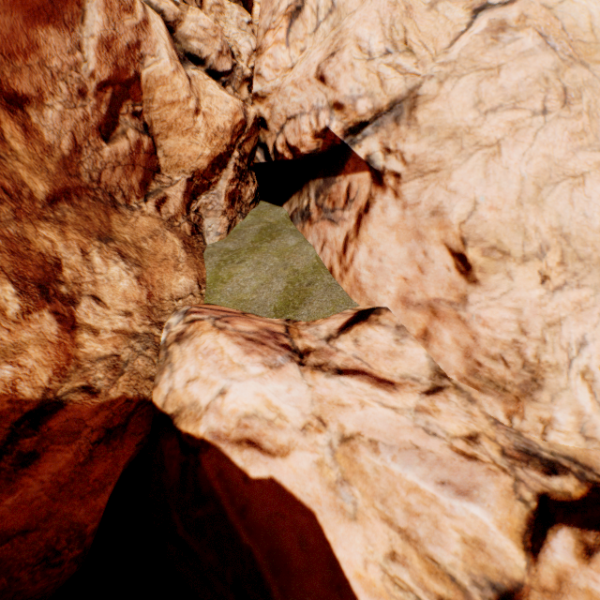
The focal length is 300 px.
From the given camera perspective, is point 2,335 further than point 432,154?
No

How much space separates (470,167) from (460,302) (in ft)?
11.8

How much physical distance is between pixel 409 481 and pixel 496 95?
10.2 metres

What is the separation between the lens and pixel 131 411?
21.4ft

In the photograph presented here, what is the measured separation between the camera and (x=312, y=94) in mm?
10664

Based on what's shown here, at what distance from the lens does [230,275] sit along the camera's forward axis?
1198 cm

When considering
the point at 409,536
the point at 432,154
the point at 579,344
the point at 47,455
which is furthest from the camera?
the point at 432,154

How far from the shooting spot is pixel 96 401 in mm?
5789

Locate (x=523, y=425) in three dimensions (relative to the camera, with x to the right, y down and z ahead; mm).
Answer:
(5240, 2933, 7031)

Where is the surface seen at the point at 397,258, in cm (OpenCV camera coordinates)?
(302, -130, 934)

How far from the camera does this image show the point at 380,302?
991 centimetres

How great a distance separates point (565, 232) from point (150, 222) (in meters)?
11.7

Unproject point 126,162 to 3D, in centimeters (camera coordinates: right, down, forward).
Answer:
(-503, -397, 867)

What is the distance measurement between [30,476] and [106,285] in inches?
161

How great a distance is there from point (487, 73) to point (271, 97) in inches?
294

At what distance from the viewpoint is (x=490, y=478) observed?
6.31m

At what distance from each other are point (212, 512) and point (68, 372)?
12.3 ft

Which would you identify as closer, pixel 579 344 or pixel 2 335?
pixel 2 335

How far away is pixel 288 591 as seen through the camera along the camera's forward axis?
206 inches

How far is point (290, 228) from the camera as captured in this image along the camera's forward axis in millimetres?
14641

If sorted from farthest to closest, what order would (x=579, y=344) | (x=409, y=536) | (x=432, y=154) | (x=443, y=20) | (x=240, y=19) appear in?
(x=240, y=19) → (x=443, y=20) → (x=432, y=154) → (x=579, y=344) → (x=409, y=536)

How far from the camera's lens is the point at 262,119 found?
12844mm

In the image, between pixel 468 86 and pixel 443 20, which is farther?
pixel 443 20
